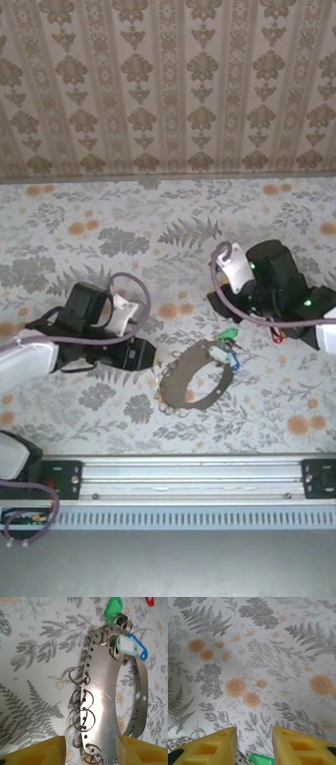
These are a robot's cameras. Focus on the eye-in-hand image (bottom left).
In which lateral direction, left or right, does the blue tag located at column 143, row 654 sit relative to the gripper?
right

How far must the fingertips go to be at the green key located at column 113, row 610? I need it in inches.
roughly 6.9 inches

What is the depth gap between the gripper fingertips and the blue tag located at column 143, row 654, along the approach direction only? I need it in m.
roughly 0.153 meters

